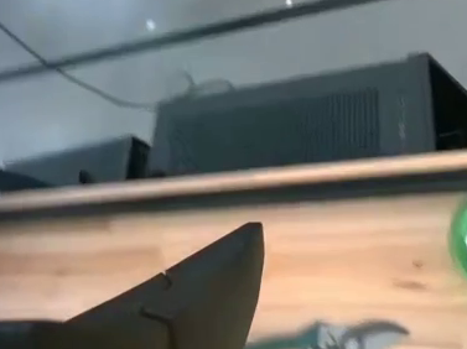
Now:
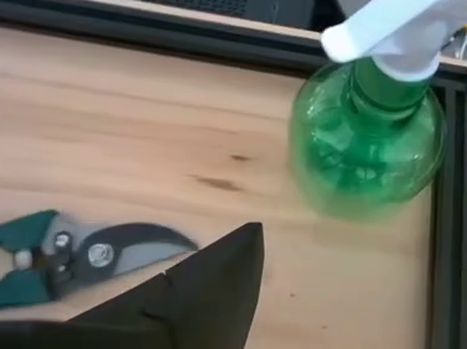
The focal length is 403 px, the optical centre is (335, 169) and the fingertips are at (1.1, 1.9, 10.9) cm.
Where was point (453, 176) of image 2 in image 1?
out of view
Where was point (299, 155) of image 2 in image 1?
[456, 255]
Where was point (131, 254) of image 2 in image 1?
[370, 342]
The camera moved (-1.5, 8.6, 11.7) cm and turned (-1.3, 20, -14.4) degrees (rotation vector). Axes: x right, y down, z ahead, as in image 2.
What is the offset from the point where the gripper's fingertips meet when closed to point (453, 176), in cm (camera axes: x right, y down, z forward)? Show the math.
Same point in image 1: out of view, so can't triangulate
Estimated depth: about 24.8 cm
Right of the camera = (x - centre x) * depth / focal length = (453 - 335) * 24.8 / 403 = 7.3 cm
Down from the camera = (y - centre y) * depth / focal length = (176 - 169) * 24.8 / 403 = 0.4 cm
Offset = (right, down, depth) - fingertips = (7.3, 0.4, 24.8) - (1.1, 1.9, 10.9) = (6.2, -1.5, 13.9) cm
Between the fingers? no
